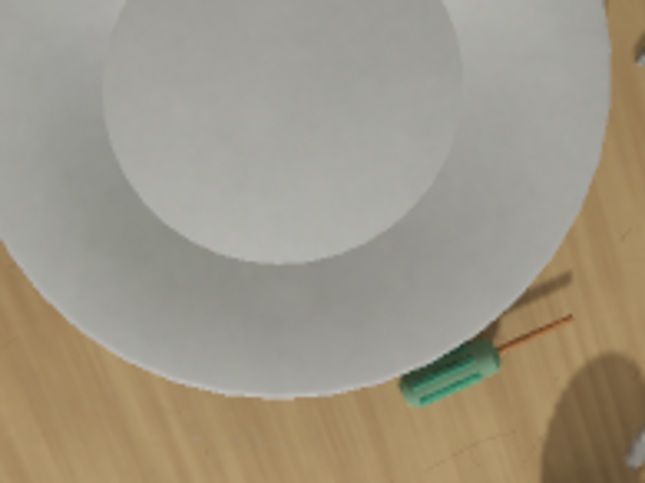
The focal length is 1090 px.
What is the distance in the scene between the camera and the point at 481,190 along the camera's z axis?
1.391 ft

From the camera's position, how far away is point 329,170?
0.421 meters

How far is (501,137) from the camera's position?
418 millimetres

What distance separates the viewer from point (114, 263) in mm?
415
